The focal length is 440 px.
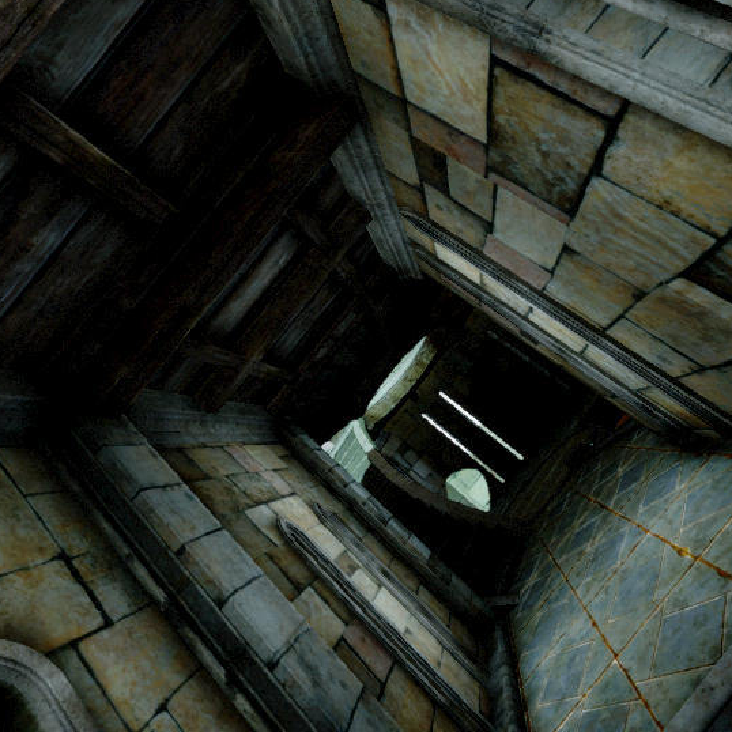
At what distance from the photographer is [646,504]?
4.58 m

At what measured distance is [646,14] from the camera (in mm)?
1304

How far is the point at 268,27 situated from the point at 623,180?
93.0 inches

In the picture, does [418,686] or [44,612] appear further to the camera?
[418,686]

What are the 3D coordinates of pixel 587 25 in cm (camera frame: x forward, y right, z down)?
(155, 81, -125)

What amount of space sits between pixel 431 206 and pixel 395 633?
3.87 meters

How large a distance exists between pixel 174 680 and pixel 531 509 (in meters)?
8.04

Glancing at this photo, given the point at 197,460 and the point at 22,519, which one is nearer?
the point at 22,519

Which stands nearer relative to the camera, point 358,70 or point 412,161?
point 358,70

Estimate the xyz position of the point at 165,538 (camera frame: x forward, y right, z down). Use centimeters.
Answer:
(275, -125, 107)

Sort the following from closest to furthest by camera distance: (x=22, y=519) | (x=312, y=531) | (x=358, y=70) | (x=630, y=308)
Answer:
1. (x=22, y=519)
2. (x=358, y=70)
3. (x=630, y=308)
4. (x=312, y=531)

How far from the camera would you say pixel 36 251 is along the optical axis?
8.57ft

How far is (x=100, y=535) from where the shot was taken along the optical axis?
2.60 m

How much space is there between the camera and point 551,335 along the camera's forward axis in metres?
4.71

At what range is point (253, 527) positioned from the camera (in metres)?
3.89

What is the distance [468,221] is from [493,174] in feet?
2.91

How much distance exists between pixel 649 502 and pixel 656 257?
3.25m

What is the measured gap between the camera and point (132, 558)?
2.60 meters

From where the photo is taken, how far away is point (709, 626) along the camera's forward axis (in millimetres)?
2712

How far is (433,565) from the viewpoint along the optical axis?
19.1 ft

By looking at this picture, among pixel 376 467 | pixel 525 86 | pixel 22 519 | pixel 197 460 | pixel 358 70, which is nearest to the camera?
pixel 525 86

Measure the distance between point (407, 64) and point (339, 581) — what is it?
4129mm

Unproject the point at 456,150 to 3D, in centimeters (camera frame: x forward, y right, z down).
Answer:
(281, 59, -142)
